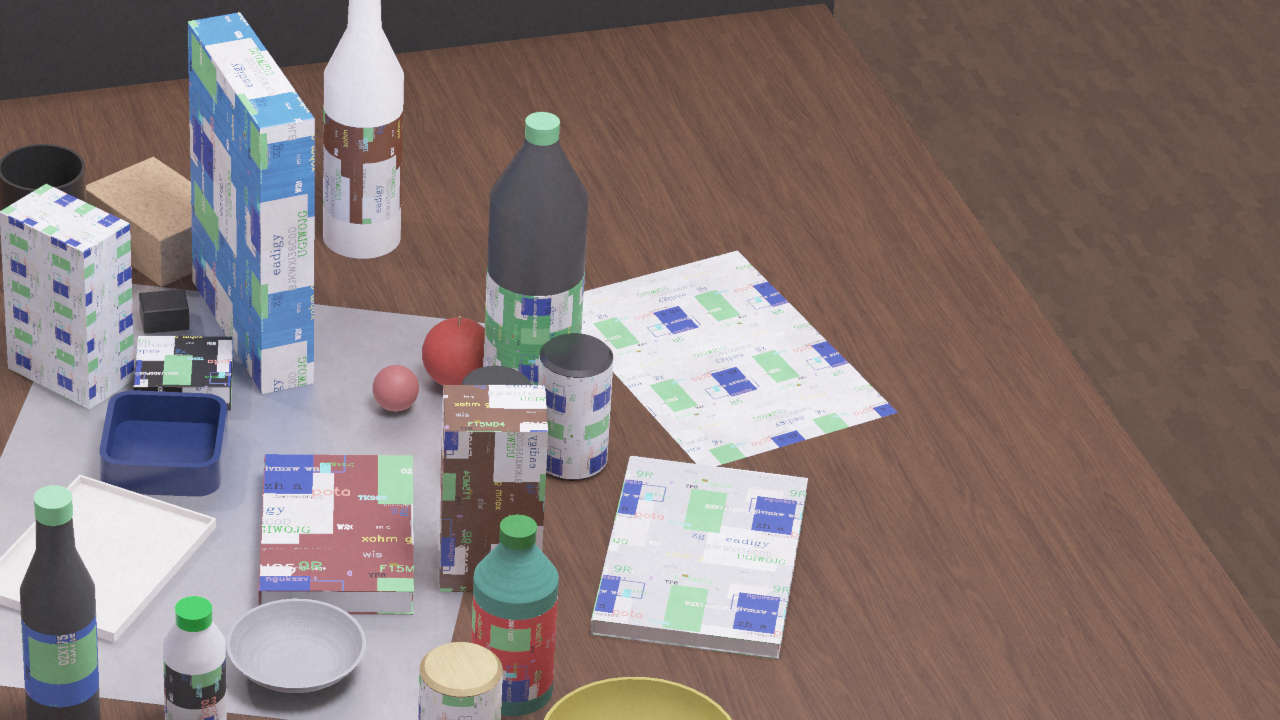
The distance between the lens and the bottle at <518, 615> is 3.0 m.
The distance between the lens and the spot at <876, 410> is 3.5 m.
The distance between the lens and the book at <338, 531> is 3.2 m.
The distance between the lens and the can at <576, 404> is 3.3 m.
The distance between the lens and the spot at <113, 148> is 3.8 m.
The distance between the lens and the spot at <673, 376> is 3.5 m.
